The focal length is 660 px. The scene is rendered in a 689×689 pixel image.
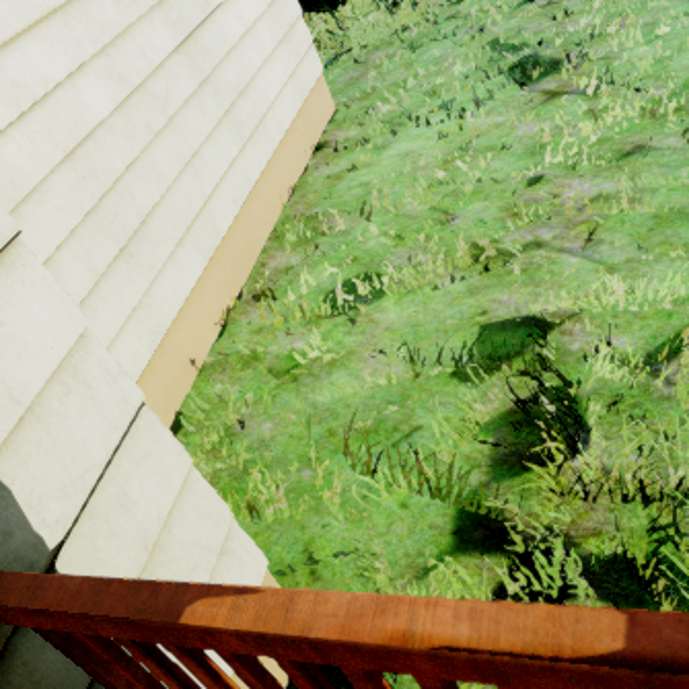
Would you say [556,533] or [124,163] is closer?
[556,533]

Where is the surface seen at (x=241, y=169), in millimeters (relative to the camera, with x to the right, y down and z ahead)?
(-724, -1169, 4475)

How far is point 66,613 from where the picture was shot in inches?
37.4

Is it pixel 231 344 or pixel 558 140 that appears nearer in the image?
pixel 231 344

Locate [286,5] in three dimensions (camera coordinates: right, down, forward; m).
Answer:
(-0.52, -2.74, 5.54)

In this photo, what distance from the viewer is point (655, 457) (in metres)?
2.31

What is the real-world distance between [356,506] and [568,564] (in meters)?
0.79

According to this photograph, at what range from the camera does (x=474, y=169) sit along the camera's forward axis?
4.33 meters

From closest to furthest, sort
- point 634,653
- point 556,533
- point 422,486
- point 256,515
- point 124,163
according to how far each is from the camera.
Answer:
point 634,653, point 556,533, point 422,486, point 256,515, point 124,163

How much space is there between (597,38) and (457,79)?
999 mm

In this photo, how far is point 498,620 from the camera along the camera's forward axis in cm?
74

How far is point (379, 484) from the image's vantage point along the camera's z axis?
103 inches

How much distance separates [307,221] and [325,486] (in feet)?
8.09

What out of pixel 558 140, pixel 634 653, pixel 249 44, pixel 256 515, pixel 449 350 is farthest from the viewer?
pixel 249 44

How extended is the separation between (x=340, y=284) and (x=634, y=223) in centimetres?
142

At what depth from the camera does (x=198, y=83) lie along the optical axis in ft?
13.5

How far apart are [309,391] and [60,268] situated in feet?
4.25

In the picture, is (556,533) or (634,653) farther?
(556,533)

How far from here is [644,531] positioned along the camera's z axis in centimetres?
212

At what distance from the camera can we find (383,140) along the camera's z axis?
206 inches

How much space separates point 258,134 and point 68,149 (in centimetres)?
199

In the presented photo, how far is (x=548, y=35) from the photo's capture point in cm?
554

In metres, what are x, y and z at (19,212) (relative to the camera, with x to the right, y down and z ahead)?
(-1.39, -0.56, 2.67)
